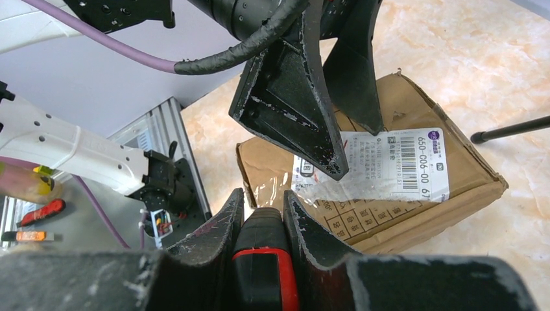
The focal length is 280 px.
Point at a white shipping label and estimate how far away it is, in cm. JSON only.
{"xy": [395, 159], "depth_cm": 23.9}
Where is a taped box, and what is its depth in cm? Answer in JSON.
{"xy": [421, 181], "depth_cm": 22.5}
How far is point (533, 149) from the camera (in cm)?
40.9
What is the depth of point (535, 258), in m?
0.358
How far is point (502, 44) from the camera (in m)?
0.495
